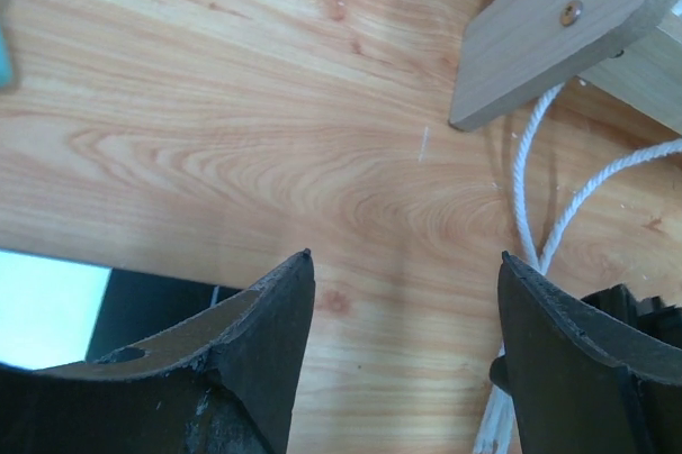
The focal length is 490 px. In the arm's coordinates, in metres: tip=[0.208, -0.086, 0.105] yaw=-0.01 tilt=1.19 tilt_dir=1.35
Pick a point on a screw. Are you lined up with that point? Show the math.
Screw: at (575, 7)
Spot straight below the gripper: (309, 288)
Offset right in the picture ≈ 0.082 m
Offset up in the picture ≈ 0.119 m
Picture right, in the arm's axes = (cos(yaw), sin(yaw)) = (cos(-0.01), sin(-0.01)) = (1.000, -0.010)
Picture up, in the arm's axes = (-sin(yaw), cos(yaw)) = (0.010, 1.000)
Move = offset right × picture right + offset up × picture up = 0.082 × (1.000, -0.010) + 0.119 × (0.010, 1.000) = (0.083, 0.118) m
Target = tip + move = (0.208, -0.086) + (0.083, 0.118) = (0.291, 0.032) m
Length of the move = √(0.083² + 0.118²) = 0.144 m
Lined up (within 0.02 m)? 0.144 ≥ 0.02, so no
